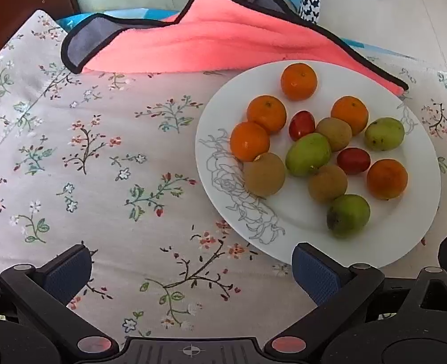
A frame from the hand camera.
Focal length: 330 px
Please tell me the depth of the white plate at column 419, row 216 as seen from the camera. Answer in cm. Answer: Close to 22.2 centimetres.
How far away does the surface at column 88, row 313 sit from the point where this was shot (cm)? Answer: About 19.8 centimetres.
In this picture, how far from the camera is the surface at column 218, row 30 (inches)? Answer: Its depth is about 12.0 inches.
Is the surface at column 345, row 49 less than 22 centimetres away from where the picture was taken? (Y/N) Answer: N
